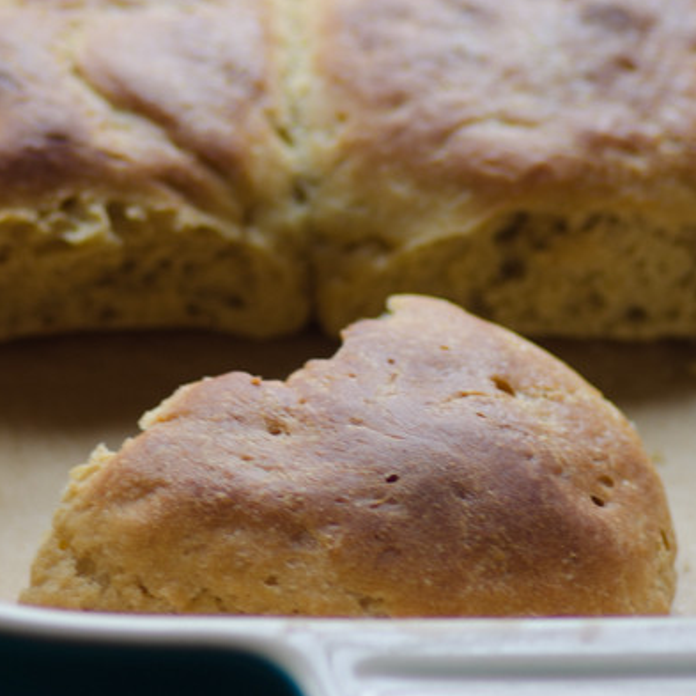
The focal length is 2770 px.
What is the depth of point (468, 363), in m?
0.37
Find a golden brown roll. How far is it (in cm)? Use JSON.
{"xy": [374, 487], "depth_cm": 35.2}
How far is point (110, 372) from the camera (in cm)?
40.4
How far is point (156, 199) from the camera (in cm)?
39.0
